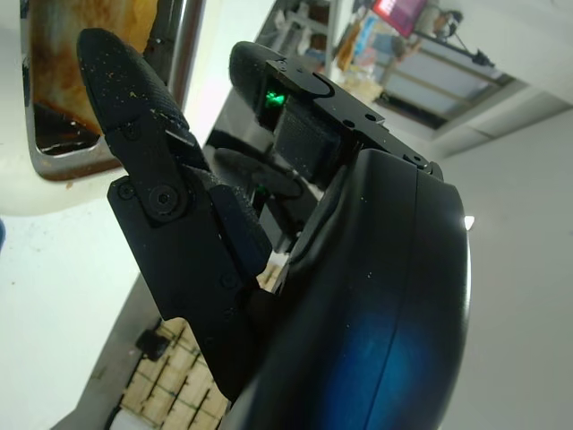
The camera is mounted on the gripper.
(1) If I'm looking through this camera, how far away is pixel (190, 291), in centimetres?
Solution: around 7.3 cm
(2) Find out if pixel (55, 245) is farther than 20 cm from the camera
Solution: yes
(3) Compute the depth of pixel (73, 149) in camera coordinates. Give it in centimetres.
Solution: around 12.5 cm
